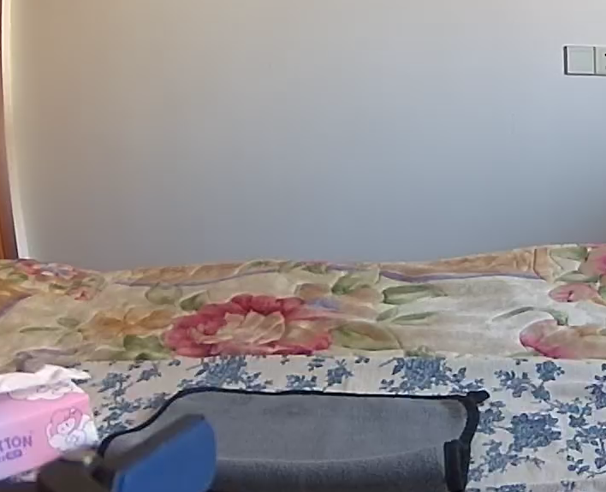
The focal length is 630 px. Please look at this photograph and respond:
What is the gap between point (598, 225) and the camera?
1735mm

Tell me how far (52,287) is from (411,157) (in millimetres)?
1107

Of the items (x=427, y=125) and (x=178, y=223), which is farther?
(x=178, y=223)

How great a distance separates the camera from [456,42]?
1726mm

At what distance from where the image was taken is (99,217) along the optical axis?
2119 millimetres

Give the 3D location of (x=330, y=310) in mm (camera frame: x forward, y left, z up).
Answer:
(976, -42, -98)

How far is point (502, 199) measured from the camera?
1.793m

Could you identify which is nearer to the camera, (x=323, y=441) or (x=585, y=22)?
(x=323, y=441)

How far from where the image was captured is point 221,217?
2.013m

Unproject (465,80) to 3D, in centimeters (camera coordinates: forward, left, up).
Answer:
(174.4, -45.5, 48.3)

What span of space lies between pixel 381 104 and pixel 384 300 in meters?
0.963

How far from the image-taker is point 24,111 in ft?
6.898

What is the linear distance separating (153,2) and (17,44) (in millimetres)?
575

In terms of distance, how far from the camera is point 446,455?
420 millimetres

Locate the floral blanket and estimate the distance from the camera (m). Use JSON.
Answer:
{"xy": [339, 308], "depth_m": 0.984}

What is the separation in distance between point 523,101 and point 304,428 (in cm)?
144.8

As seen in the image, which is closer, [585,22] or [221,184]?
[585,22]

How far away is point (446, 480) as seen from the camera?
1.349 ft
